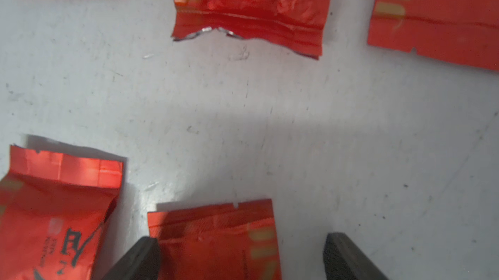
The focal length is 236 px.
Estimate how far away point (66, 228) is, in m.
0.092
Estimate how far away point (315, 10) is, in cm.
7.8
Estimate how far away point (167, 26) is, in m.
0.102
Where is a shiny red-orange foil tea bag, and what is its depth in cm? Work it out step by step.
Position in the image: (214, 261)
Opposite edges: (161, 264), (279, 254)
Span in pixels = sqrt((279 - 161)^2 + (264 - 254)^2) = 118 px
Actual span: about 4.5 cm
Distance from the camera = focal length * actual span / span in pixels = 236 * 4.5 / 118 = 9.0 cm
